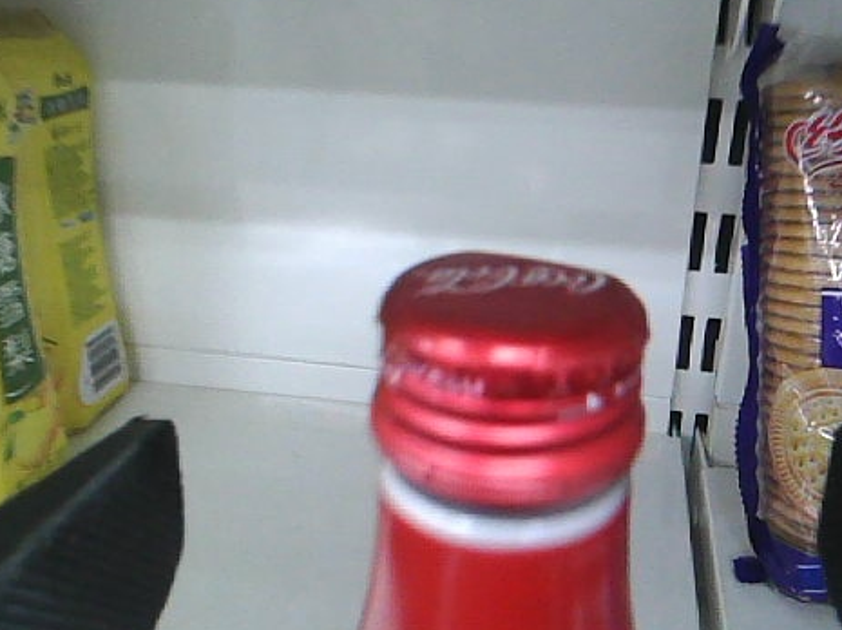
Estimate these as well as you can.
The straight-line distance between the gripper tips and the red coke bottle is 4.1 centimeters.
